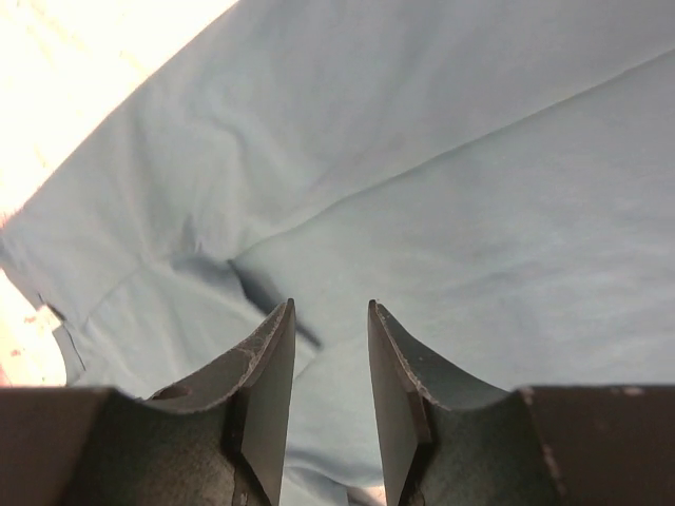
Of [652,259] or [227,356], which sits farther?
[652,259]

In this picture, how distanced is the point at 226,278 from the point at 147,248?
0.08 meters

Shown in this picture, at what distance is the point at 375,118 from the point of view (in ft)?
0.82

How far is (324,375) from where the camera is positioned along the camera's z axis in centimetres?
32.6

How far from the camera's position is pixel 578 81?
206mm

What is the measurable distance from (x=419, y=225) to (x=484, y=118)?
0.236ft

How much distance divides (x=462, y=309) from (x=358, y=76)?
15.9 cm

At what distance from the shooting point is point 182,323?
36.8 centimetres

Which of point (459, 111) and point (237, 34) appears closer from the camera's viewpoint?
point (459, 111)

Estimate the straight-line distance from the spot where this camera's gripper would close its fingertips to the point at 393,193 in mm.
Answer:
131

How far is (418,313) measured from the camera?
27.8 cm

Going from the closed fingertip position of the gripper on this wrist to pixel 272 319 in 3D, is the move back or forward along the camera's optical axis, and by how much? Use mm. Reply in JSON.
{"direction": "back", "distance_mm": 24}

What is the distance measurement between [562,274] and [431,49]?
148 mm

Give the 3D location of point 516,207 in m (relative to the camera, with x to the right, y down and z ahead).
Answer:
(0.103, -0.027, 0.235)

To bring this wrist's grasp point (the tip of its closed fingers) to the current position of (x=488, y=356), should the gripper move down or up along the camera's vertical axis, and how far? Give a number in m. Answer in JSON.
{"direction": "down", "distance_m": 0.047}

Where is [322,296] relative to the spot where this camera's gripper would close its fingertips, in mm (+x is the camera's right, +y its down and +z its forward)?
(-8, 11, 154)

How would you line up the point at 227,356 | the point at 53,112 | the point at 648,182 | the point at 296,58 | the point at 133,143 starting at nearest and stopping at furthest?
the point at 227,356 → the point at 648,182 → the point at 296,58 → the point at 133,143 → the point at 53,112

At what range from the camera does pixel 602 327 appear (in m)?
0.24

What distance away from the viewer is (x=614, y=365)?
240mm

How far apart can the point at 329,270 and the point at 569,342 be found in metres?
0.16

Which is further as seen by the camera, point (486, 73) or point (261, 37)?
point (261, 37)

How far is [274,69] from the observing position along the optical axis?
0.866 ft

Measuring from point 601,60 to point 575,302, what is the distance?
12.9cm

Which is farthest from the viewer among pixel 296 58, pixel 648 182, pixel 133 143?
pixel 133 143

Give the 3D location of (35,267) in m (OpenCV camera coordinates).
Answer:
(-0.317, 0.014, 0.431)

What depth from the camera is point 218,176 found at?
30.5cm

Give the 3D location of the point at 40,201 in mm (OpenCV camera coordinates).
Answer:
(-285, -50, 394)
